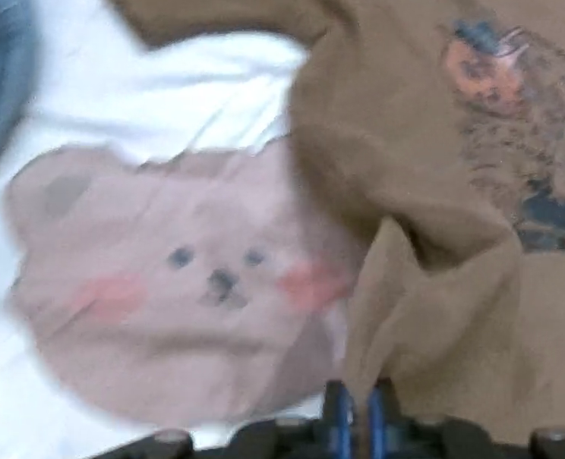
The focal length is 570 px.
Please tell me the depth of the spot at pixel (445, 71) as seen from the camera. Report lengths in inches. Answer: About 17.0 inches.
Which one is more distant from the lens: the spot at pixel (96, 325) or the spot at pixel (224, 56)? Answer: The spot at pixel (224, 56).
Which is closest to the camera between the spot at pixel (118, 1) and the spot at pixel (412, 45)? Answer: The spot at pixel (118, 1).
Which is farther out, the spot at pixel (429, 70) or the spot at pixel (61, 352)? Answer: The spot at pixel (429, 70).
